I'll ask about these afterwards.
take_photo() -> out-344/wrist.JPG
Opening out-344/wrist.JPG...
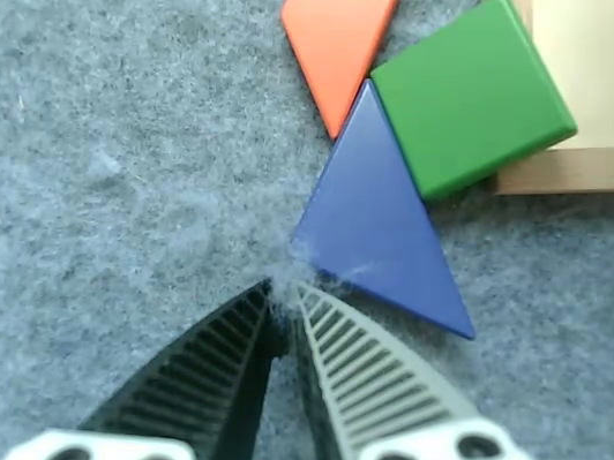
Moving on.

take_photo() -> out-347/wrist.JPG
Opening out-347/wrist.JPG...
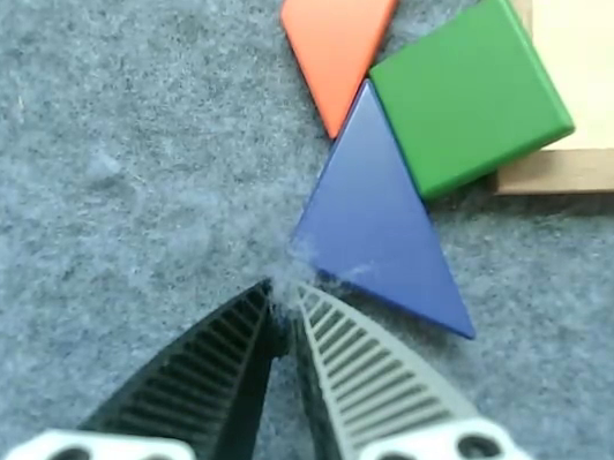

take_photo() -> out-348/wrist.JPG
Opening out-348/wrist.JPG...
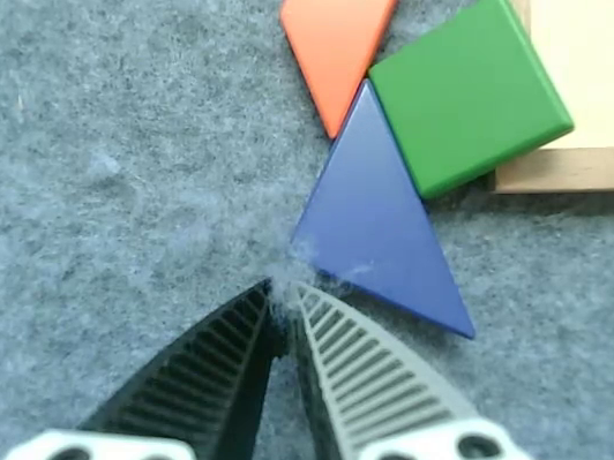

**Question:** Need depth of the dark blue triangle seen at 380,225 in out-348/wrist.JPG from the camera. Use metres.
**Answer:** 0.120 metres.

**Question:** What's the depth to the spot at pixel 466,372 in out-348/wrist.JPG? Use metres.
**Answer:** Around 0.129 metres.

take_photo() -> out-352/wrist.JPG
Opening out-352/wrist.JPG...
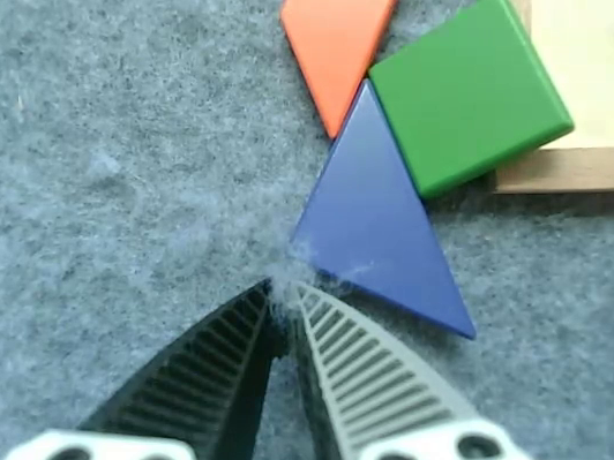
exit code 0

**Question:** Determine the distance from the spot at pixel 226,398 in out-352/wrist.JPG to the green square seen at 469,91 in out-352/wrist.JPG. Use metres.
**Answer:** About 0.081 metres, straight-line.

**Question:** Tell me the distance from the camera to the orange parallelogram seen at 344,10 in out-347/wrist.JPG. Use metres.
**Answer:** I'd estimate 0.124 metres.

